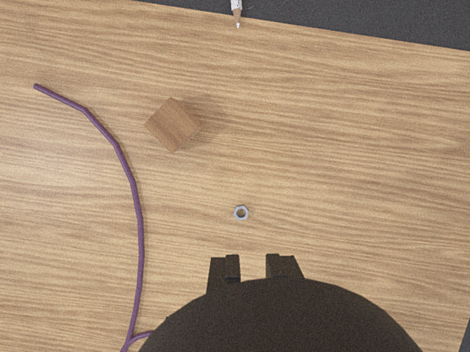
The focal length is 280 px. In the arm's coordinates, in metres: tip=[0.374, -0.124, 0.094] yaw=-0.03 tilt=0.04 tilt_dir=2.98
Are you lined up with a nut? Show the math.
Nut: at (239, 216)
Going straight down, the gripper lands at: (247, 203)
Offset right in the picture ≈ -0.009 m
Offset up in the picture ≈ -0.011 m
Picture right, in the arm's axes = (cos(yaw), sin(yaw)) = (cos(-0.03), sin(-0.03)) = (1.000, -0.030)
Picture up, in the arm's axes = (-sin(yaw), cos(yaw)) = (0.030, 1.000)
Move = offset right × picture right + offset up × picture up = -0.009 × (1.000, -0.030) + (-0.011) × (0.030, 1.000) = (-0.009, -0.011) m
Target = tip + move = (0.374, -0.124) + (-0.009, -0.011) = (0.365, -0.135) m
Distance to move = √((-0.009)² + (-0.011)²) = 0.014 m
Lined up (within 0.02 m)? 0.014 < 0.02, so yes
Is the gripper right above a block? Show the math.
Block: at (172, 125)
Going straight down, the gripper lands at: (247, 203)
Offset right in the picture ≈ -0.059 m
Offset up in the picture ≈ 0.072 m
Picture right, in the arm's axes = (cos(yaw), sin(yaw)) = (cos(-0.03), sin(-0.03)) = (1.000, -0.030)
Picture up, in the arm's axes = (-sin(yaw), cos(yaw)) = (0.030, 1.000)
Move = offset right × picture right + offset up × picture up = -0.059 × (1.000, -0.030) + 0.072 × (0.030, 1.000) = (-0.057, 0.074) m
Target = tip + move = (0.374, -0.124) + (-0.057, 0.074) = (0.317, -0.050) m
Distance to move = √((-0.057)² + 0.074²) = 0.093 m
Lined up (within 0.02 m)? 0.093 ≥ 0.02, so no
